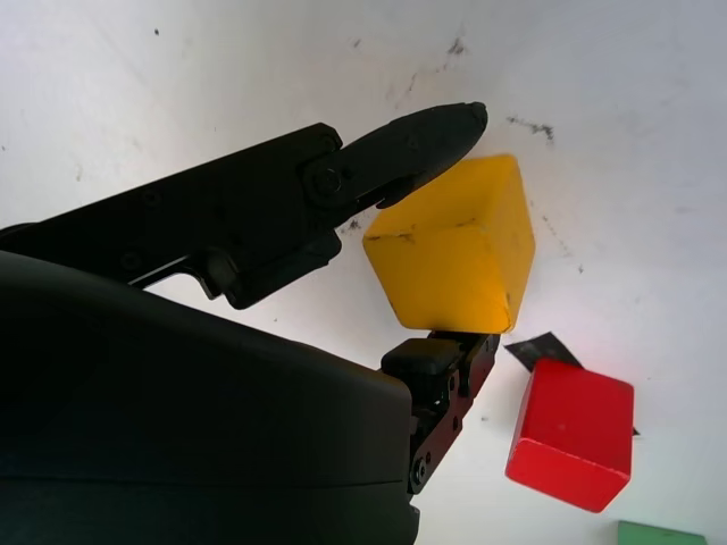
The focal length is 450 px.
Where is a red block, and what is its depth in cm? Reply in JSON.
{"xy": [571, 443], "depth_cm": 19.7}
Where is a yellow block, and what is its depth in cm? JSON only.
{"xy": [450, 250], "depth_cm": 14.4}
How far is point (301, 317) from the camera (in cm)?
31.3
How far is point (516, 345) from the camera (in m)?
0.24
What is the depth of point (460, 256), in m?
0.14
